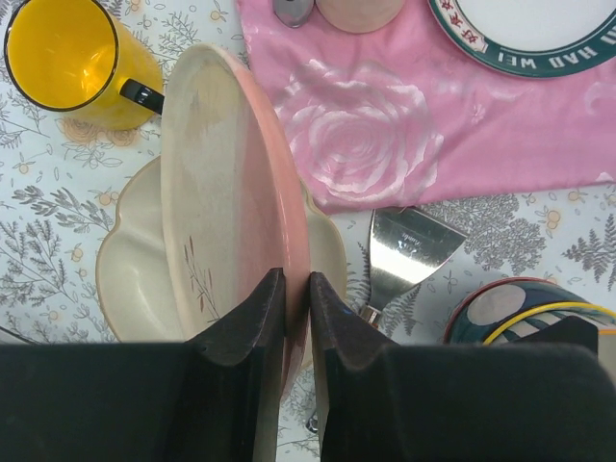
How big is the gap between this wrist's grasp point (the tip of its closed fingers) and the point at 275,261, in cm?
1.1

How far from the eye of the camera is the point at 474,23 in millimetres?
318

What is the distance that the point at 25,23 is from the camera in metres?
0.276

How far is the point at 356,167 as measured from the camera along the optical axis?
0.321m

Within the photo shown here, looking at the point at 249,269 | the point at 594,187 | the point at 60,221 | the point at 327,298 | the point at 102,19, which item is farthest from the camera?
the point at 60,221

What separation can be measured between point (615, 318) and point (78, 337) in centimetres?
44.0

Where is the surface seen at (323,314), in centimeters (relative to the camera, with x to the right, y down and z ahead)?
(0.6, 2.0, 9.7)

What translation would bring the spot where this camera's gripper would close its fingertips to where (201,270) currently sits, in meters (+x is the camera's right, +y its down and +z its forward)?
(-0.059, 0.004, 0.082)

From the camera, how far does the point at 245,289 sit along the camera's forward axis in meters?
0.180

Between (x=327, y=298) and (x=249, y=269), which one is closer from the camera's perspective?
(x=327, y=298)

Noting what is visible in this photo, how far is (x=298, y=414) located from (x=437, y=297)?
0.172 meters

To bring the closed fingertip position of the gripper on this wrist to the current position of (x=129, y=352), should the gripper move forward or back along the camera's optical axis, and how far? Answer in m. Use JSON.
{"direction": "back", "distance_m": 0.116}

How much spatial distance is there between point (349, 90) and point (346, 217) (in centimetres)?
11.0

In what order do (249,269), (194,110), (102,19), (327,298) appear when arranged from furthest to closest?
(102,19) > (194,110) > (249,269) > (327,298)

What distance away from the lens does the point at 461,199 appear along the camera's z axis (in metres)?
0.339

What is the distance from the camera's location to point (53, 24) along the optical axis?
11.31 inches

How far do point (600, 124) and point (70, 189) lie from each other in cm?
48.1

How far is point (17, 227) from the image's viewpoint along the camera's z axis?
1.223ft

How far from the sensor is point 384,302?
0.342 m

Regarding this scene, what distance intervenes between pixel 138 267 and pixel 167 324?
0.181 feet

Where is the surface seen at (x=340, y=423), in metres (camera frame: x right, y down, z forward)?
(0.007, 0.031, 0.062)

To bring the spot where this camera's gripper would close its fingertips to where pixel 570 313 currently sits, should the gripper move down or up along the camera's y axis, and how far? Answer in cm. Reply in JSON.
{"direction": "down", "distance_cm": 3.0}

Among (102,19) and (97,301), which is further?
(97,301)

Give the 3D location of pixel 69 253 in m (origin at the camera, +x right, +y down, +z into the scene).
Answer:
(-0.228, 0.019, 0.370)

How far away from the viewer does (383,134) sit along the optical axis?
322 mm

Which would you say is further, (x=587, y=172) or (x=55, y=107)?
(x=587, y=172)

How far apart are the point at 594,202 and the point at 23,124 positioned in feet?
1.769
